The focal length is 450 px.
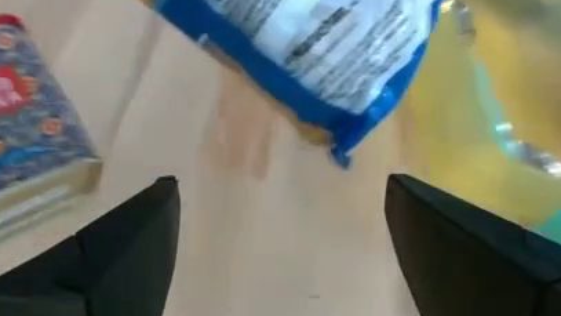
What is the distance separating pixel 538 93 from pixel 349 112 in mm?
387

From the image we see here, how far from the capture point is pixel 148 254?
8.2 centimetres

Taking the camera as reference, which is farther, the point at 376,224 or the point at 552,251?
the point at 376,224

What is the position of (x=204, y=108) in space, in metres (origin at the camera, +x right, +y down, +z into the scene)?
(-0.045, -0.030, 0.264)

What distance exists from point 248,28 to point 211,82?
14.9 cm

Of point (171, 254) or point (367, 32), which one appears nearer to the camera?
point (171, 254)

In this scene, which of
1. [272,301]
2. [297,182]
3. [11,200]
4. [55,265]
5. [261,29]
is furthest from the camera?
[297,182]

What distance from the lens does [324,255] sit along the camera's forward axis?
0.833 ft

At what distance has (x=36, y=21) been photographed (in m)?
0.240

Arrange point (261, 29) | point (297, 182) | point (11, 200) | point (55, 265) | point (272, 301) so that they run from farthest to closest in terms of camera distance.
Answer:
1. point (297, 182)
2. point (272, 301)
3. point (11, 200)
4. point (261, 29)
5. point (55, 265)

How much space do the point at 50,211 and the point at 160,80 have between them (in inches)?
3.88

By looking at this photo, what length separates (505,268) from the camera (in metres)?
0.074

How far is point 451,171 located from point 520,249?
24.0 centimetres

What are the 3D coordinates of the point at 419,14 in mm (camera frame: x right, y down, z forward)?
(43, -44, 139)

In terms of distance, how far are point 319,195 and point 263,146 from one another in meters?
0.043

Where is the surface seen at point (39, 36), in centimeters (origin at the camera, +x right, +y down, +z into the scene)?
(-13.5, -6.7, 23.7)

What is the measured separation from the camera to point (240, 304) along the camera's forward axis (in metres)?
0.219

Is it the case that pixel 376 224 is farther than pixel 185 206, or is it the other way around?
pixel 376 224

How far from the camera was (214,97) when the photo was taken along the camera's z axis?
0.891ft

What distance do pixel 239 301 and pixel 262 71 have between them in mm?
127

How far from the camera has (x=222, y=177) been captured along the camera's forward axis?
24.8 cm

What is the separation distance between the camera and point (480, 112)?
282 mm

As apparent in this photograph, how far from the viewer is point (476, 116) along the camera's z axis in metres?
0.286
